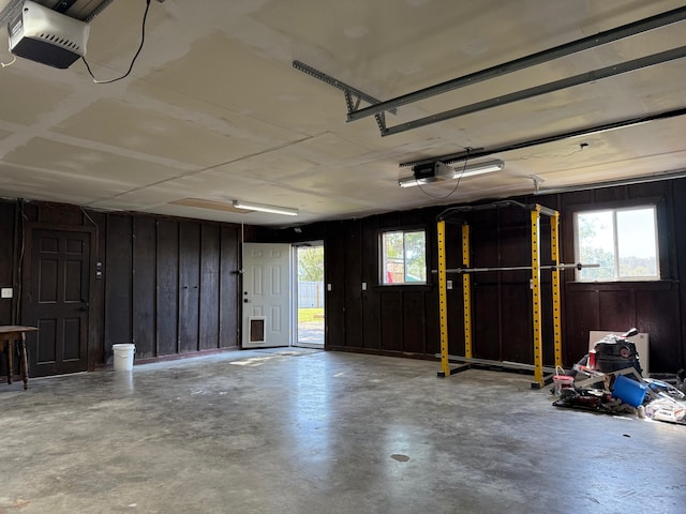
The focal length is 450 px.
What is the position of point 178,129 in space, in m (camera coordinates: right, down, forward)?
(-1.38, -1.08, 3.76)

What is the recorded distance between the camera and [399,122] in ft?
12.2

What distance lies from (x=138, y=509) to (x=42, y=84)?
2.73 meters

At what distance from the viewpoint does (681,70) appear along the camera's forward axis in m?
2.86

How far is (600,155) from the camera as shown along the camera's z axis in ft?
15.6

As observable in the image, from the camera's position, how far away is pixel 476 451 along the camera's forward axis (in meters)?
3.46

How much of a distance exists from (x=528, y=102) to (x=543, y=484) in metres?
2.66

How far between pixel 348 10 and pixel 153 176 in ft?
12.8

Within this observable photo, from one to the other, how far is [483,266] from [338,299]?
10.2 feet

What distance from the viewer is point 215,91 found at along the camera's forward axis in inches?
121

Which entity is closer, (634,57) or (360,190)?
(634,57)

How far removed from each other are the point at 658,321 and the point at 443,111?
14.2 feet

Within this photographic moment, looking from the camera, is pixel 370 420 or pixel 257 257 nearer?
pixel 370 420

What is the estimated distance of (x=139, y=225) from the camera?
7.93 metres

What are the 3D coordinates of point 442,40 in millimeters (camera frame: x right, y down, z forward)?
(543, -1189, 2451)

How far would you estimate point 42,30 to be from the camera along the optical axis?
1.85 meters

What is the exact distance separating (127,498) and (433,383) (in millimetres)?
3984

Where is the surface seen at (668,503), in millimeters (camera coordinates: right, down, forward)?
(1889, 1435, 2600)

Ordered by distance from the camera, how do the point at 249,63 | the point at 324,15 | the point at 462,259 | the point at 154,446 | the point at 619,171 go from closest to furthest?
the point at 324,15, the point at 249,63, the point at 154,446, the point at 619,171, the point at 462,259

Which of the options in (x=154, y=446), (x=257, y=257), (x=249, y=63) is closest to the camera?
(x=249, y=63)

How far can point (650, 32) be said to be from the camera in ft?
8.02

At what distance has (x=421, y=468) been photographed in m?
3.14

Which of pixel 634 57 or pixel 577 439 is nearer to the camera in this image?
pixel 634 57
